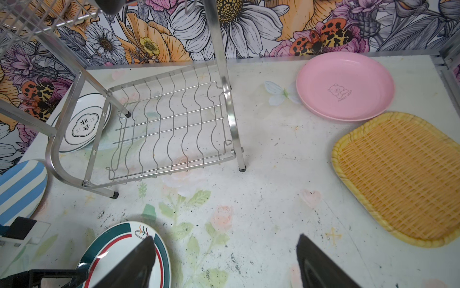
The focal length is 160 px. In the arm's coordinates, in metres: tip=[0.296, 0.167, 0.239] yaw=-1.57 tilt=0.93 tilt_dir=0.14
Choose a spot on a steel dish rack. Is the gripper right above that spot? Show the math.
Steel dish rack: pixel (169, 125)
Spot straight below the gripper: (246, 238)
Gap right in the image ≈ -0.196 m
Gap up in the image ≈ 0.258 m
Image right, in the arm's axes = (cos(yaw), sin(yaw)) = (cos(-1.57), sin(-1.57)) = (0.001, -1.000)
Image up, in the arm's axes = (-sin(yaw), cos(yaw)) = (1.000, 0.001)
Move = gap right × image right + gap up × image up = -0.196 × (0.001, -1.000) + 0.258 × (1.000, 0.001) = (0.258, 0.196) m
New position = tip + move = (0.296, 0.167) + (0.258, 0.196) = (0.554, 0.363) m
Distance to move = √(0.258² + 0.196²) = 0.324 m
Lined up (within 0.02 m)? 0.324 ≥ 0.02, so no
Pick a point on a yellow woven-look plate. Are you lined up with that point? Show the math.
Yellow woven-look plate: pixel (403, 179)
Spot straight below the gripper: (246, 238)
Gap right in the image ≈ 0.279 m
Gap up in the image ≈ 0.086 m
Image right, in the arm's axes = (cos(yaw), sin(yaw)) = (cos(-1.57), sin(-1.57)) = (0.001, -1.000)
Image up, in the arm's axes = (-sin(yaw), cos(yaw)) = (1.000, 0.001)
Move = gap right × image right + gap up × image up = 0.279 × (0.001, -1.000) + 0.086 × (1.000, 0.001) = (0.086, -0.279) m
New position = tip + move = (0.296, 0.167) + (0.086, -0.279) = (0.382, -0.112) m
Distance to move = √(0.086² + (-0.279)²) = 0.292 m
Lined up (within 0.02 m)? 0.292 ≥ 0.02, so no
